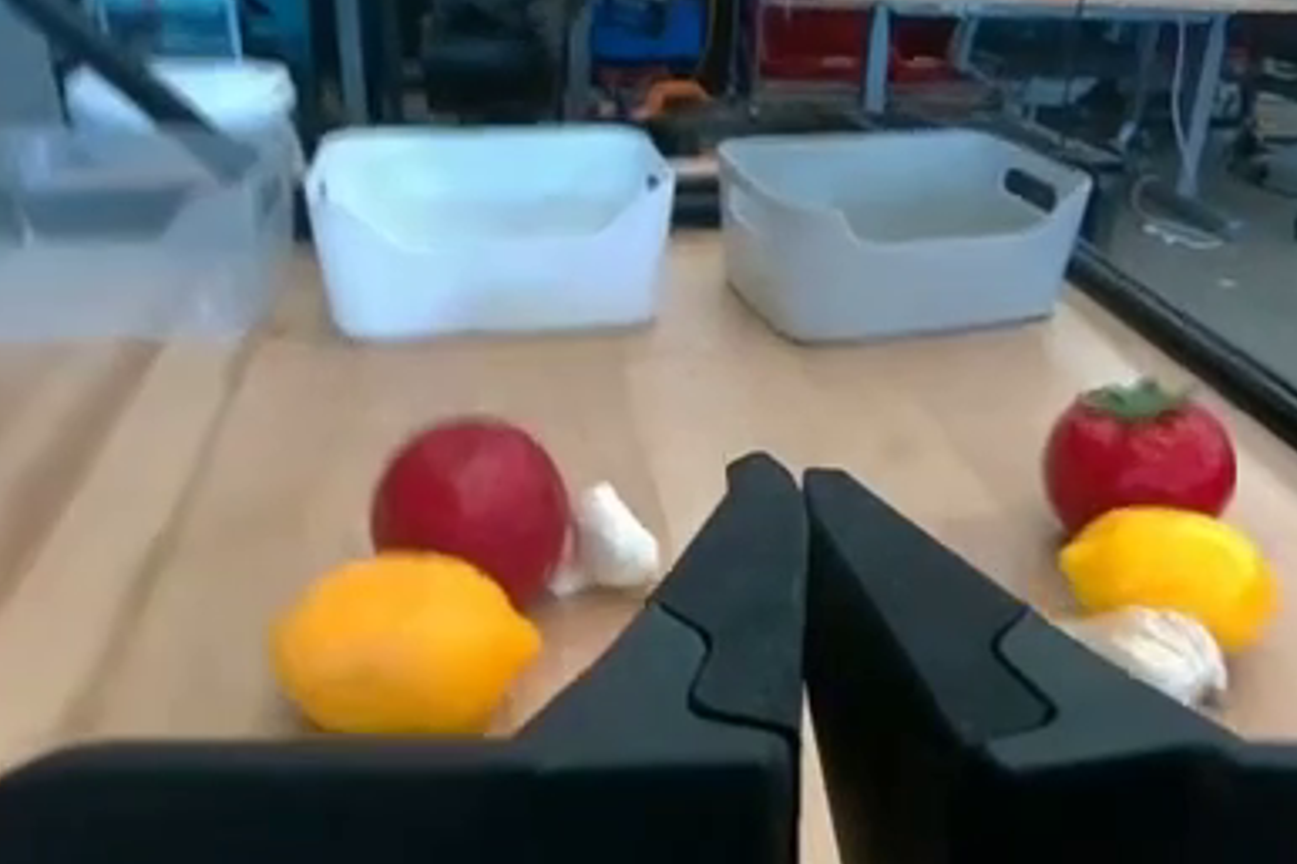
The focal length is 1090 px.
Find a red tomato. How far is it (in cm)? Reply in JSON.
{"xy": [1137, 452], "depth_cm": 40.1}
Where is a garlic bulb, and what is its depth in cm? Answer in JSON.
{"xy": [1157, 647], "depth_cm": 31.9}
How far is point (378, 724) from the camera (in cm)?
30.6
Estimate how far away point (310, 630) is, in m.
0.308
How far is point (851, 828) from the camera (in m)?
0.085
